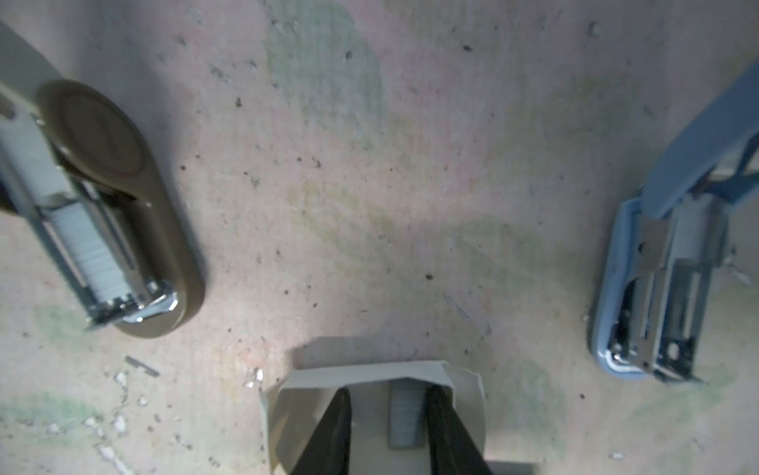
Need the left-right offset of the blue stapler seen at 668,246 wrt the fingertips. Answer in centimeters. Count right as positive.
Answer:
8.4
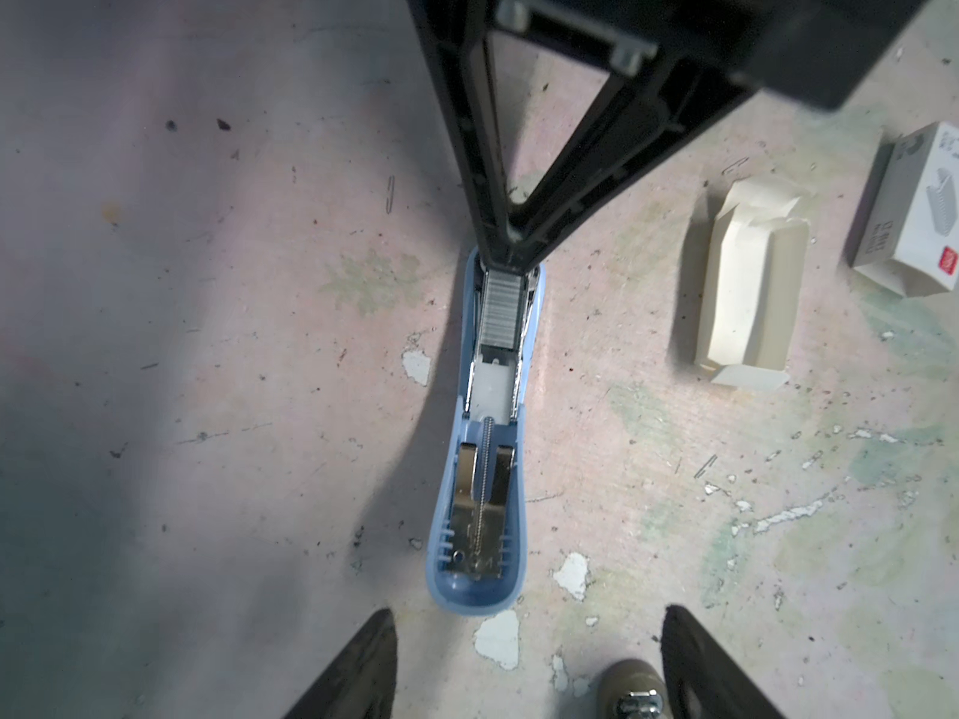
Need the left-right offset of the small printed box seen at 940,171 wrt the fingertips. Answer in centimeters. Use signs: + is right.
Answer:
15.9
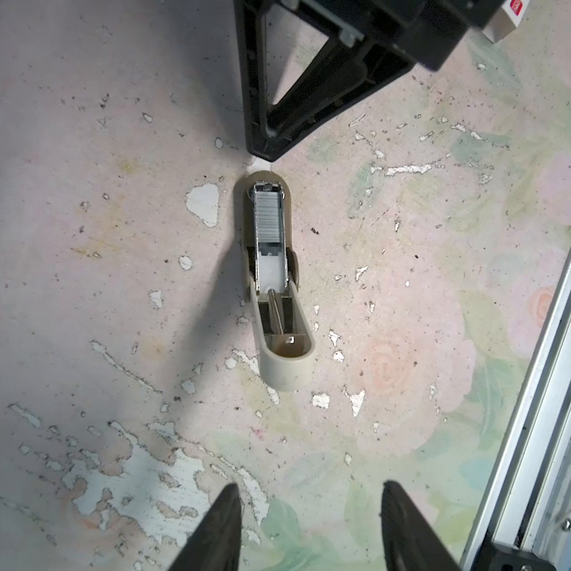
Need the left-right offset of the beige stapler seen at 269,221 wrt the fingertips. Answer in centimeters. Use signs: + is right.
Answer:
-1.8
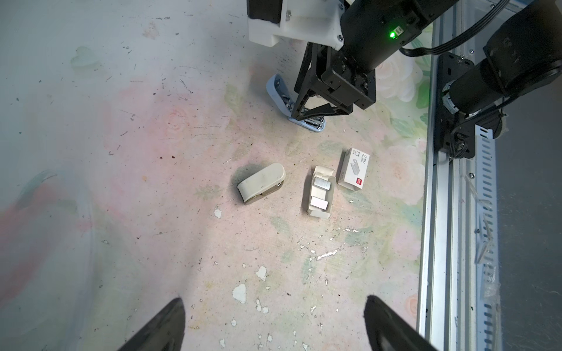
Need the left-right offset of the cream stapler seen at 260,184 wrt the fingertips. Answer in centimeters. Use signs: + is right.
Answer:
-1.3
